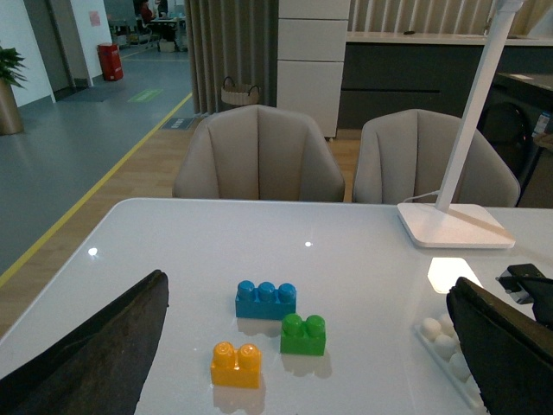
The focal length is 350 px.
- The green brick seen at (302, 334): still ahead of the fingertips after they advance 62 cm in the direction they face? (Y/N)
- N
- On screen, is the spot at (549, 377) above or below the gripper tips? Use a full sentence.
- In the image, the spot at (549, 377) is below the gripper tips.
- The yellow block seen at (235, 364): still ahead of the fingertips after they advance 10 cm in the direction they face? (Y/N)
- Y
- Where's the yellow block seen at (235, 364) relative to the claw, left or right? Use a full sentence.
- Measured against the claw, the yellow block seen at (235, 364) lies left.
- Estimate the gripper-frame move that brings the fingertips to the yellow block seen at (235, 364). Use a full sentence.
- The fingertips will meet the yellow block seen at (235, 364) after a gripper-frame move of 5.9 cm to the left, 30.8 cm down and 19.8 cm forward.
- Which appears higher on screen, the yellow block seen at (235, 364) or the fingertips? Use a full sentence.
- The fingertips are higher in the photo.
